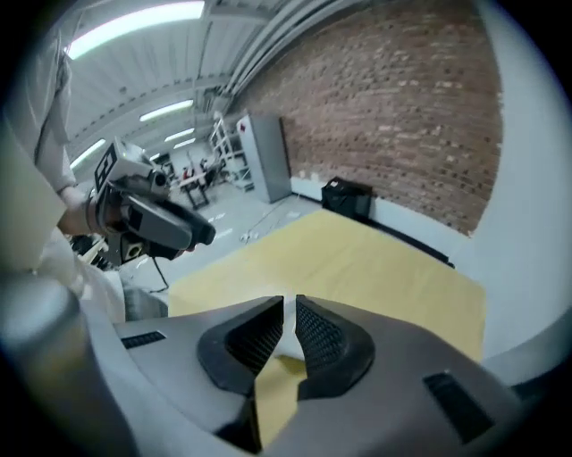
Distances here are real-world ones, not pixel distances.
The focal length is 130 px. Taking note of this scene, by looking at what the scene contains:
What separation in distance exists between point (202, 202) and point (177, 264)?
2.158m

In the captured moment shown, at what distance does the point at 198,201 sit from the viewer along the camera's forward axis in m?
3.360

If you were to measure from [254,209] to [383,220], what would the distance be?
2059mm

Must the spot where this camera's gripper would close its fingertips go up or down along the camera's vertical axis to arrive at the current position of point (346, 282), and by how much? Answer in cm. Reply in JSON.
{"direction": "down", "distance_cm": 5.8}

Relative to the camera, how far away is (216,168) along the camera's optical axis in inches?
153.98

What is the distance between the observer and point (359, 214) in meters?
1.353

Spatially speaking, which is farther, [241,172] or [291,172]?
[241,172]

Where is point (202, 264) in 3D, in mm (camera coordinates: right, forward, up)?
(-1100, 1590, -440)

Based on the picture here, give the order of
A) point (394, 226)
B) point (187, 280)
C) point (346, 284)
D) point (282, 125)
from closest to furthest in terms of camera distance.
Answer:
point (346, 284), point (187, 280), point (394, 226), point (282, 125)

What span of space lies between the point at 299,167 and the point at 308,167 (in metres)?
0.230

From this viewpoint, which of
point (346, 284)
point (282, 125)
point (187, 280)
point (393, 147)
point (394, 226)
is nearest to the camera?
point (346, 284)

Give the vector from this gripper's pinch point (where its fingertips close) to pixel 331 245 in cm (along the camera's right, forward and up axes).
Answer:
(13.2, 26.2, 1.1)

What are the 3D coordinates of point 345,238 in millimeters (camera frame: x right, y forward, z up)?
(173, 381, -23)

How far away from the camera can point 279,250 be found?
1.287 ft

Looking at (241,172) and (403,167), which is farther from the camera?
(241,172)

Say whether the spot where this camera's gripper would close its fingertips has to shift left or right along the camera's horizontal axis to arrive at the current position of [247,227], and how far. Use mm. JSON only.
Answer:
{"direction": "left", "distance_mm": 602}

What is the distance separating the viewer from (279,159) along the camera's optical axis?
88.72 inches

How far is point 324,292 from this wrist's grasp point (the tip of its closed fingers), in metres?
0.192

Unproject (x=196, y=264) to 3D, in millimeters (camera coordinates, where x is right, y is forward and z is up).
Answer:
(-1211, 1603, -451)

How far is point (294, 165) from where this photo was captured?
2295 millimetres

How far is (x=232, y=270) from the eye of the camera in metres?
0.355

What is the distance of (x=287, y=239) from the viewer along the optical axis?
42.5 centimetres

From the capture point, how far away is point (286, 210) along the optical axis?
2262 millimetres

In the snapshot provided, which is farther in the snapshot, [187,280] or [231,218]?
[231,218]

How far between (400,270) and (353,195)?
103.8 cm

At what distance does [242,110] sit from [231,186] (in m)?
2.154

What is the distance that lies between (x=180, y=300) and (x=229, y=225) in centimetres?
203.8
